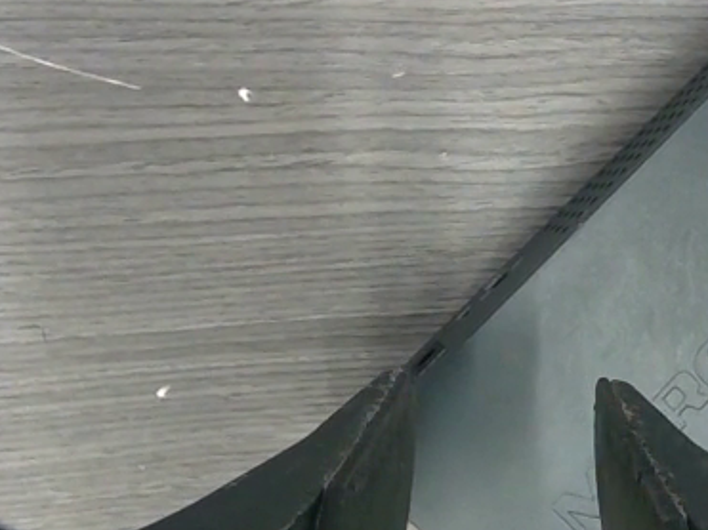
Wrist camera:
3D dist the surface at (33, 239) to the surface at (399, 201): 83mm.
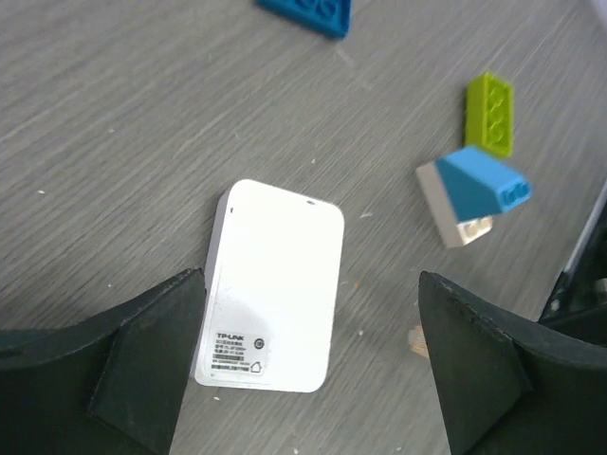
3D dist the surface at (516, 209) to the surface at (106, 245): 316mm.
